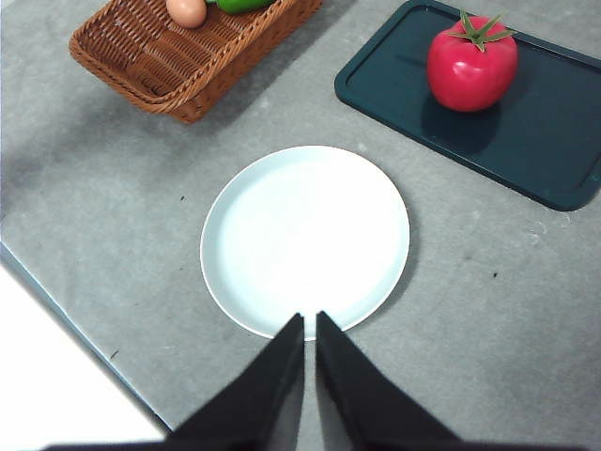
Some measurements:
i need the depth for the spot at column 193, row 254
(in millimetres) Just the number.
405
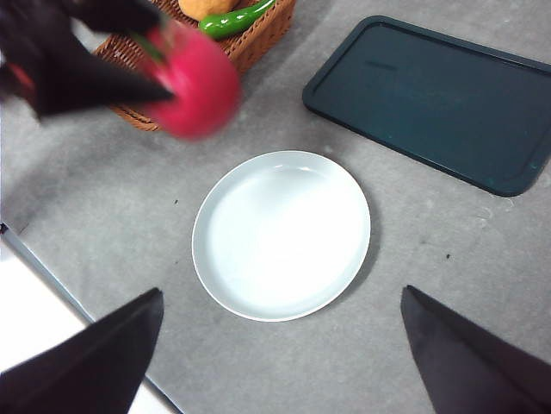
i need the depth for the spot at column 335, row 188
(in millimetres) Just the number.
410
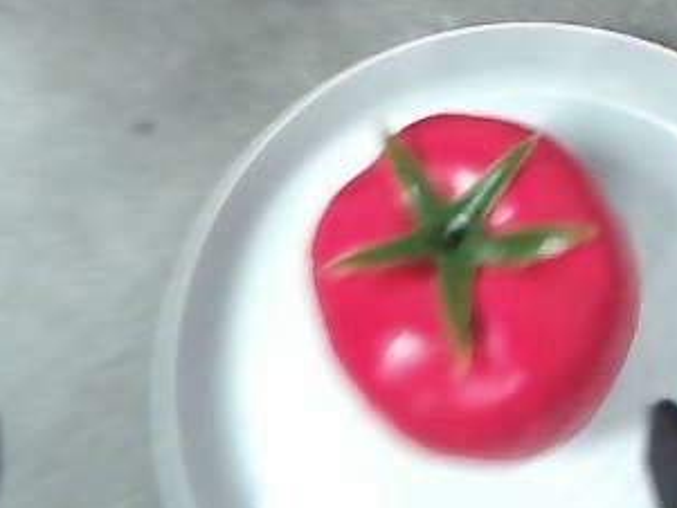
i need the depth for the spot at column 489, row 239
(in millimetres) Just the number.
225
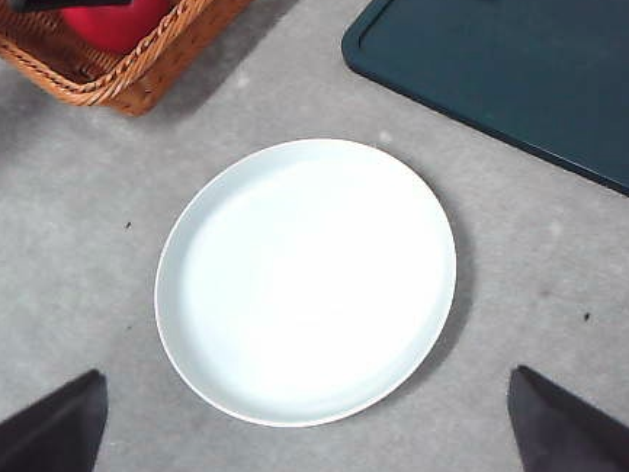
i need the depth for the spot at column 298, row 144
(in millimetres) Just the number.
434
